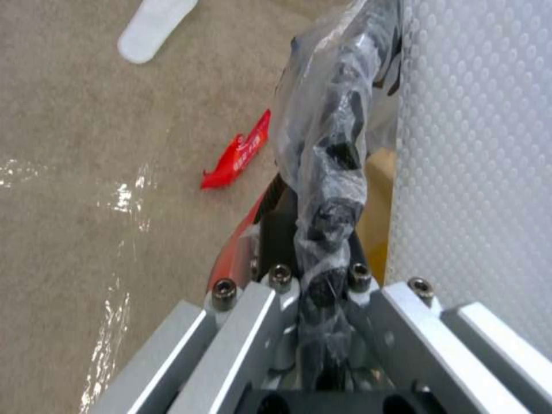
Query: How far does the red wrapper located at (236,156) lie from the point of view of this shot? No need to be exact.
Result: 58 cm.
Query: how far away is point (242,161) from the camera in this shot
No need to be exact.
Result: 60 cm.
Query: Give me the range from the camera to point (37,110). No need to be exact.
Result: 53 cm.
Query: Tell me the distance between the camera and point (199,215). No need to be exact.
Result: 55 cm.
Query: Compute the depth of point (19,95) in camera coordinates. No need to be exact.
Result: 53 cm.
